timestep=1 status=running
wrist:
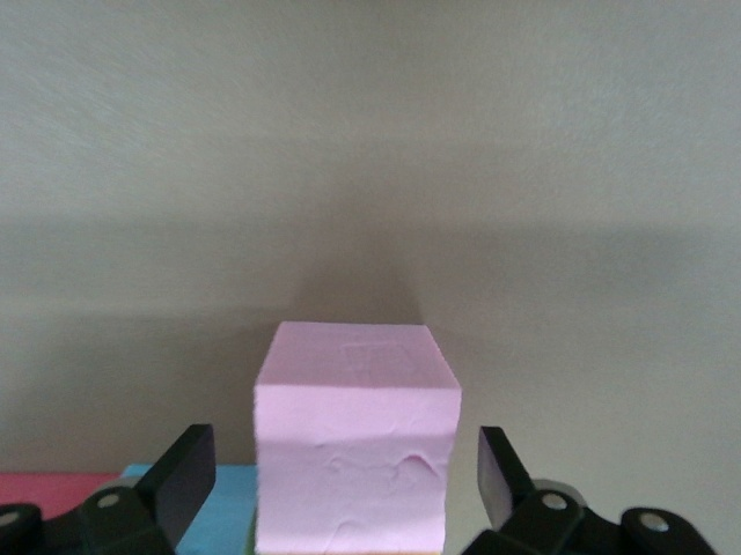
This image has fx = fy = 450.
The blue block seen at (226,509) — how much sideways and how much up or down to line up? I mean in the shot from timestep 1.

4.8cm left, 2.8cm down

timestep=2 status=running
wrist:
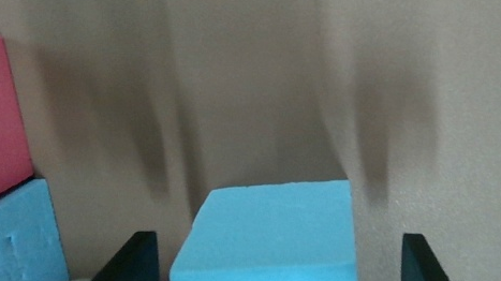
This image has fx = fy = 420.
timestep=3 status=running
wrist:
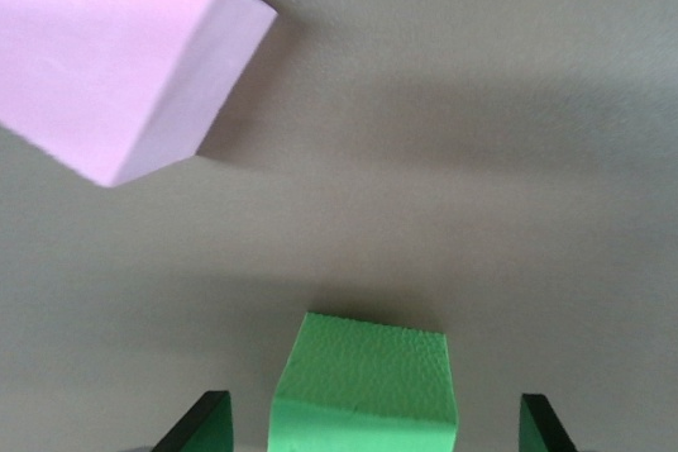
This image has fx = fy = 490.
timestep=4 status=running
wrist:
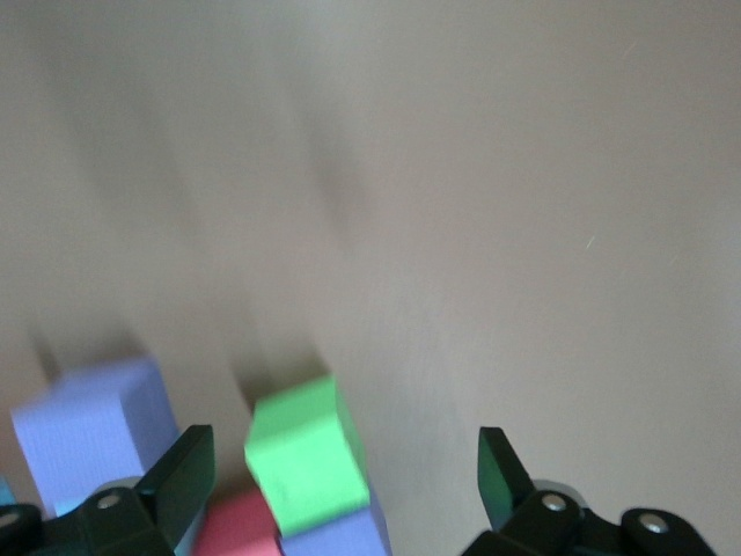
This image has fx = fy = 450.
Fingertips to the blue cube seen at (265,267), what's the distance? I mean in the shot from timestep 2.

4.9cm

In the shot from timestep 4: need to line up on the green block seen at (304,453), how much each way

3.0cm left, 4.4cm down

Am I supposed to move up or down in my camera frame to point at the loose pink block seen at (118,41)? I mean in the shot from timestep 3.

Up

